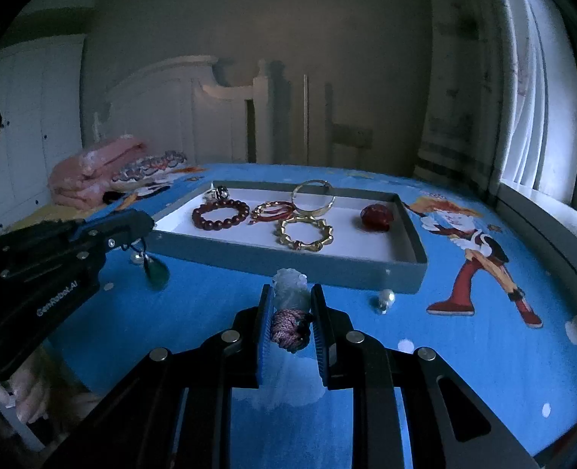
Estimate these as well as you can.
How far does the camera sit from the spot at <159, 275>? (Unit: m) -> Around 0.194 m.
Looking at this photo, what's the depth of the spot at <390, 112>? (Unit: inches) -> It's 32.6 in away.
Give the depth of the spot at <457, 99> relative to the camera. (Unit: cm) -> 48.4 cm.
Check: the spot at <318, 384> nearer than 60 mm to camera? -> no
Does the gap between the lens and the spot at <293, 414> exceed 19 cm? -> no
